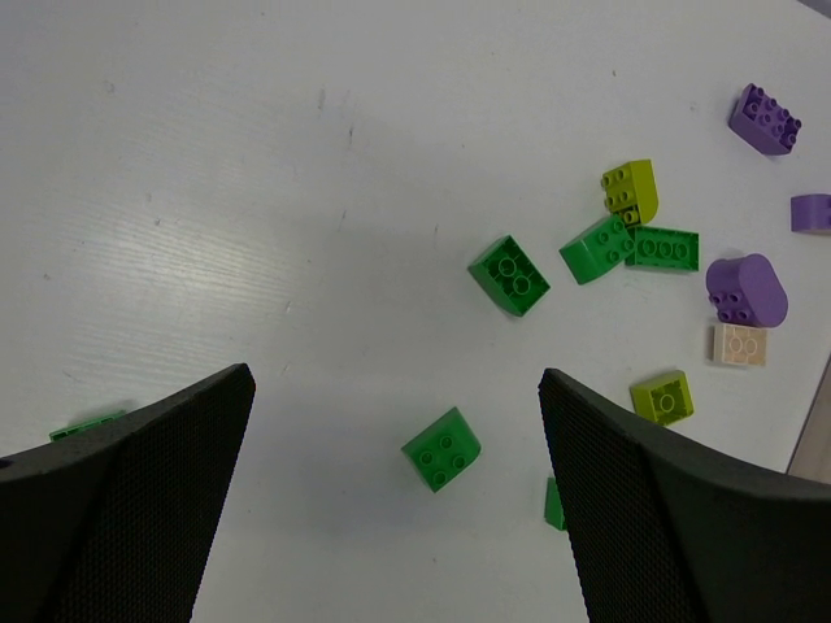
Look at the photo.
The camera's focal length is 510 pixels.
left or right of the gripper, the purple rounded brick at 748,297?
=> Right.
How much space is there between your fingertips and the stray green brick at 443,451?
=> 191 mm.
If we only count the gripper's forward direction, how far is the purple rounded brick at 748,297 from the fingertips?
=> 183 mm.
